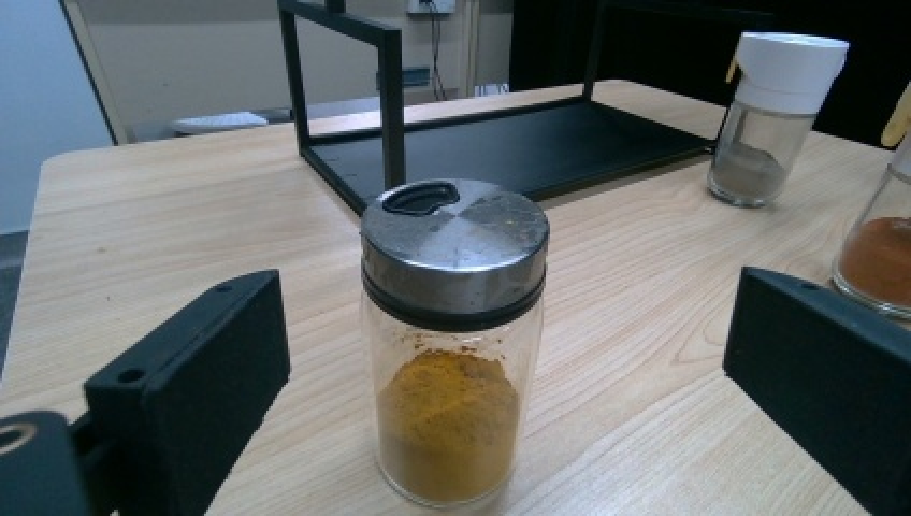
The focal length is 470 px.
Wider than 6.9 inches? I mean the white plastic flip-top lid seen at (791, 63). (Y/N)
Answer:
N
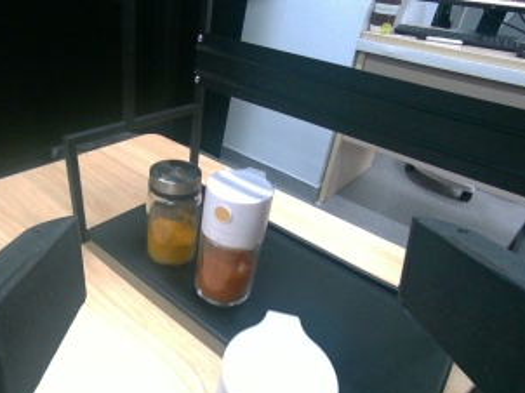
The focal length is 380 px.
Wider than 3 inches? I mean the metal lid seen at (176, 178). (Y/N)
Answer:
N
